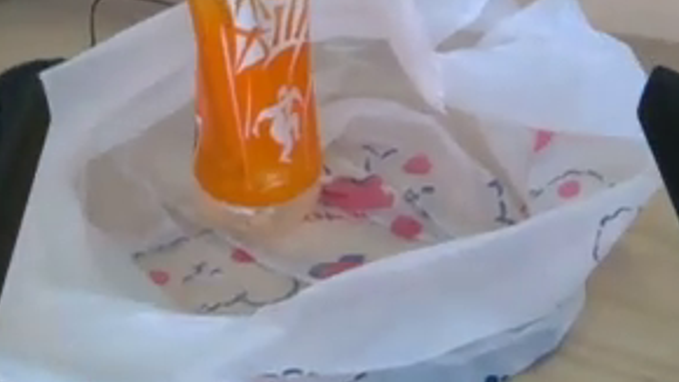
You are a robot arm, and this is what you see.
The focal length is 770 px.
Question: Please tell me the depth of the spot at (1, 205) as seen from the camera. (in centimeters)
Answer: 9.7cm

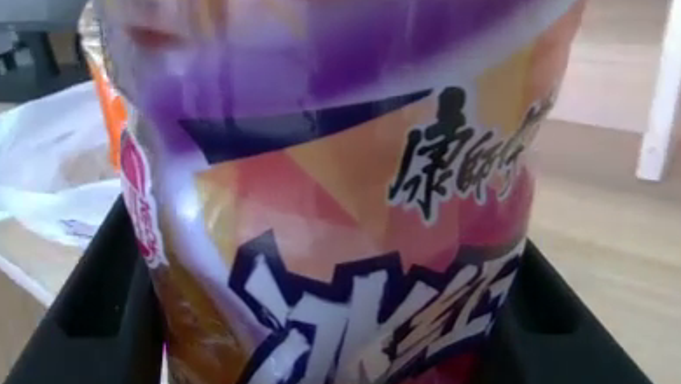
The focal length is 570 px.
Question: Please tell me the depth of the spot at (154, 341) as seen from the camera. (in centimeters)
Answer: 8.7cm

